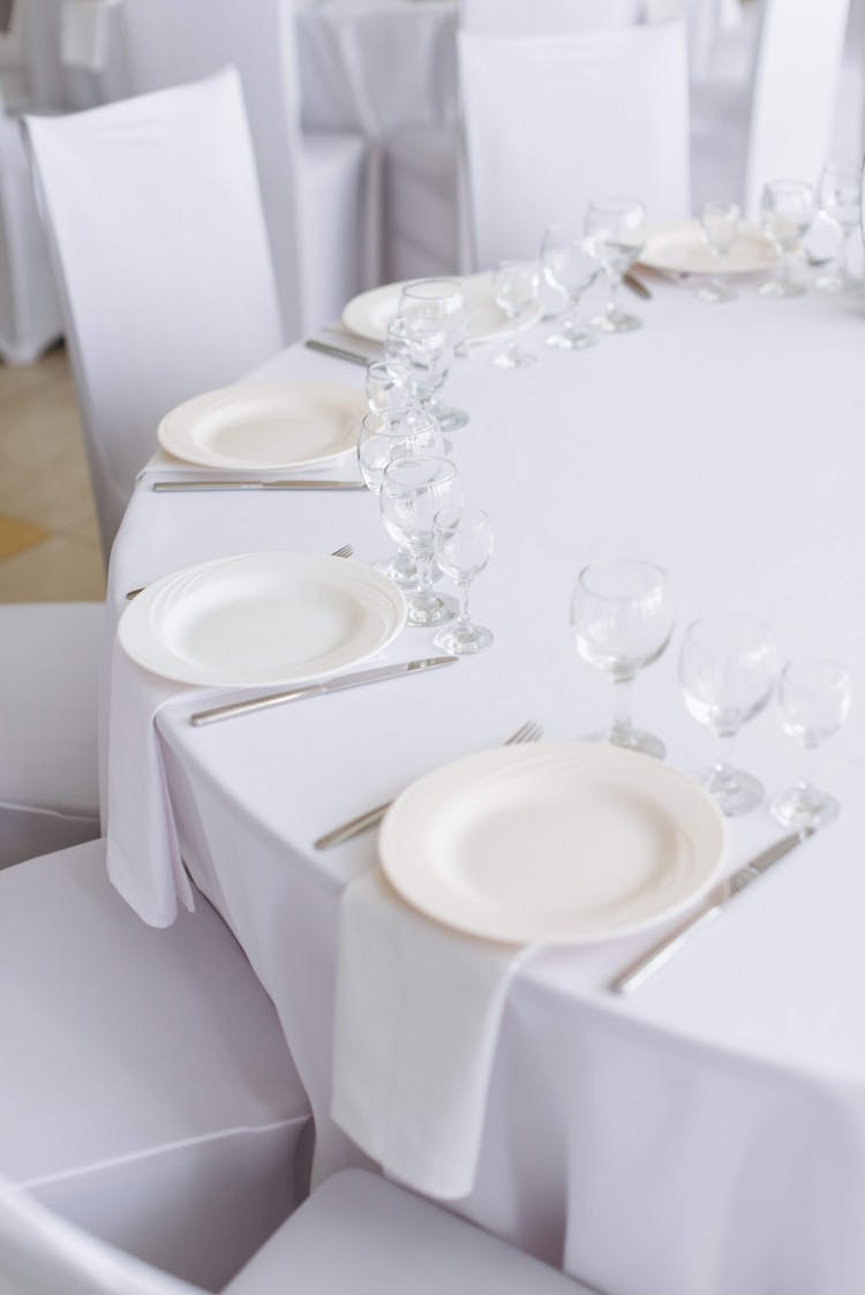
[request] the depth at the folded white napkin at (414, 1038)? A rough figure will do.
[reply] approx. 152 centimetres
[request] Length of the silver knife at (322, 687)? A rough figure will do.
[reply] approx. 21 centimetres
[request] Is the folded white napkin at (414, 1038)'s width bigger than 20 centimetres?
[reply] no
